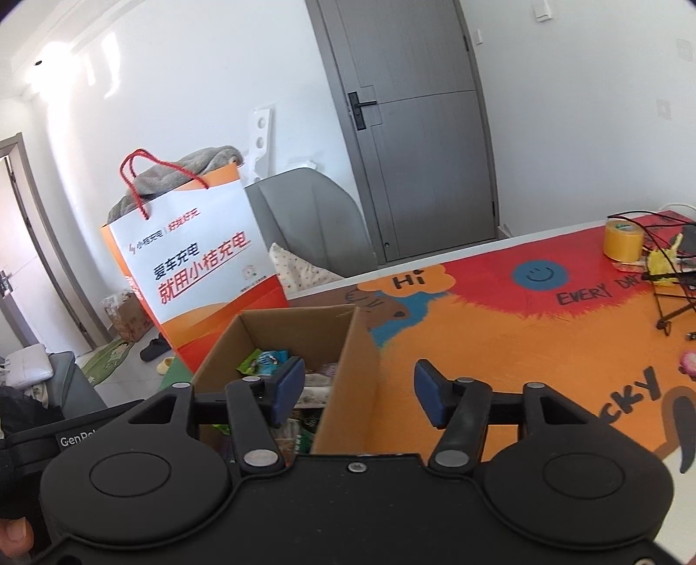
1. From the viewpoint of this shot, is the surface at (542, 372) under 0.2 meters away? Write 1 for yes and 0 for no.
0
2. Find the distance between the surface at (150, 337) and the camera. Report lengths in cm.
209.7 centimeters
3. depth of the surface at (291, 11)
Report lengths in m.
1.308 meters
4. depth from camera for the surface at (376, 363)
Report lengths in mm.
344 millimeters
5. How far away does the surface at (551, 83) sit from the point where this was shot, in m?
0.912 meters
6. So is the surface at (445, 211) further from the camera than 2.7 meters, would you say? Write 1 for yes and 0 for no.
0
